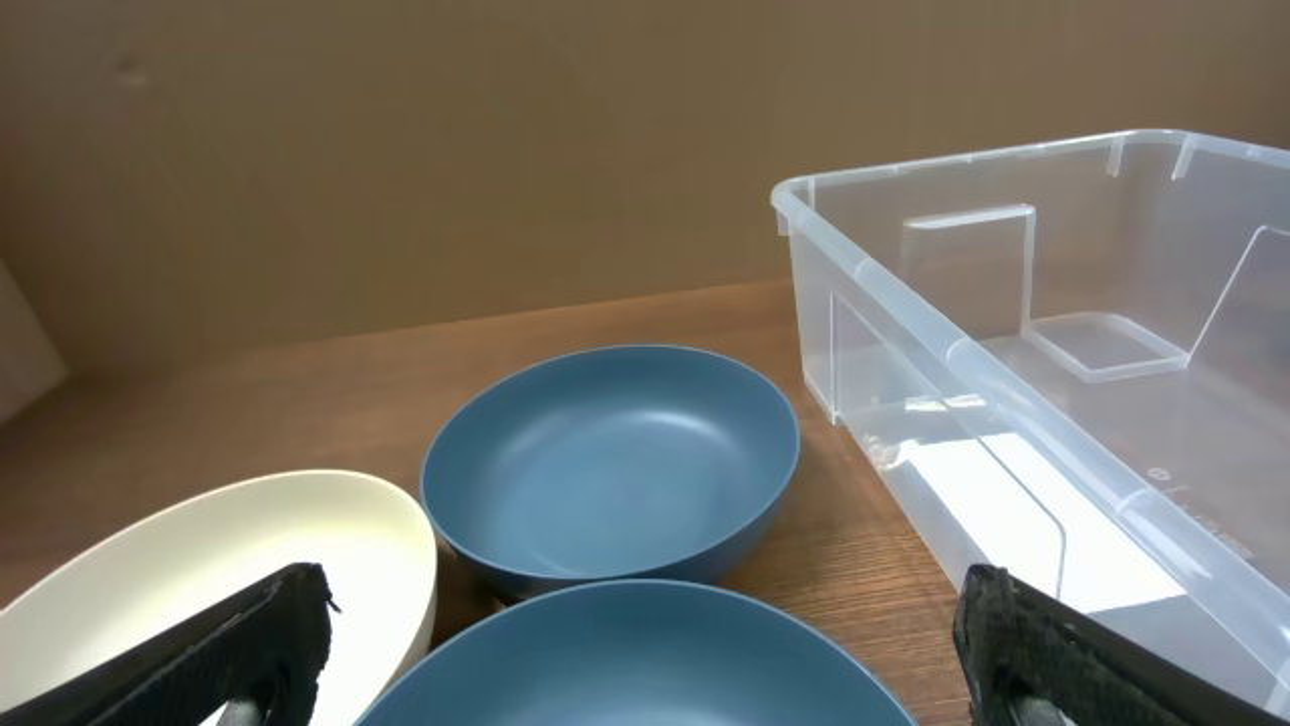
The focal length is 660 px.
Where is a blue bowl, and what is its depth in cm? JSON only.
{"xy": [607, 472], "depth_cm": 39.8}
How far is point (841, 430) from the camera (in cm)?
41.2
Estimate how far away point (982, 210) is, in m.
0.428
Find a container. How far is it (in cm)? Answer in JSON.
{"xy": [1041, 283], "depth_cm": 45.9}
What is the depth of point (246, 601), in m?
0.078
